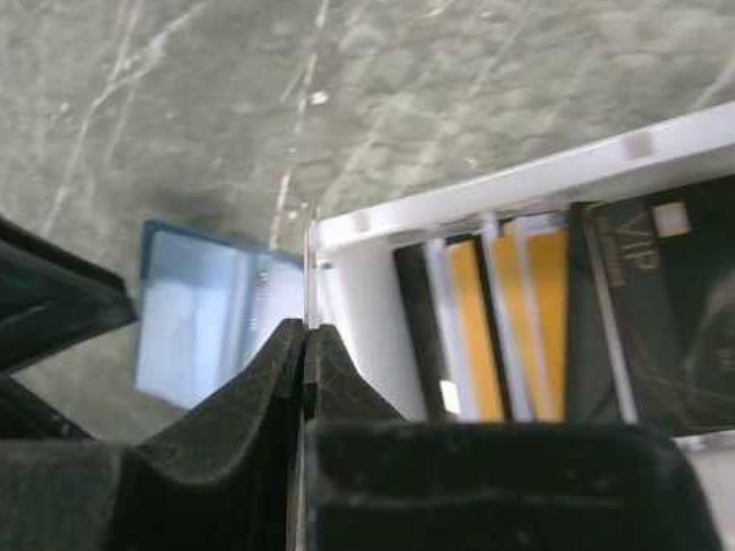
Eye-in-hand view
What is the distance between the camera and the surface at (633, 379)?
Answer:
9.3 in.
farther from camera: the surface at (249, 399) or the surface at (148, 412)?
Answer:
The surface at (148, 412).
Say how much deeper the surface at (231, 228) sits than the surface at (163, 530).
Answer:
12.2 in.
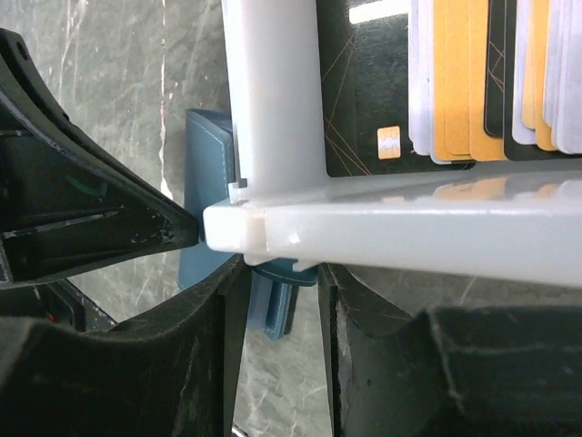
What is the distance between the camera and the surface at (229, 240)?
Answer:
3.1 in.
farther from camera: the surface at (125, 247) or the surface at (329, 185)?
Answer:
The surface at (125, 247).
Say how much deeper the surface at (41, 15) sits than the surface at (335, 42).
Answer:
7.6 in.
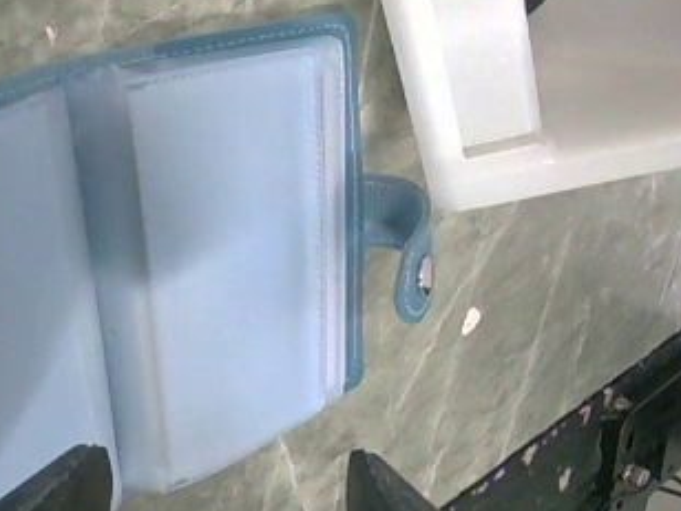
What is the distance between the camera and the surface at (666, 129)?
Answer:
8.2 in.
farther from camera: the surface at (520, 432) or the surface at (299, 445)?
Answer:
The surface at (520, 432).
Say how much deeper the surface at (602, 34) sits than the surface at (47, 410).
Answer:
2.7 in.
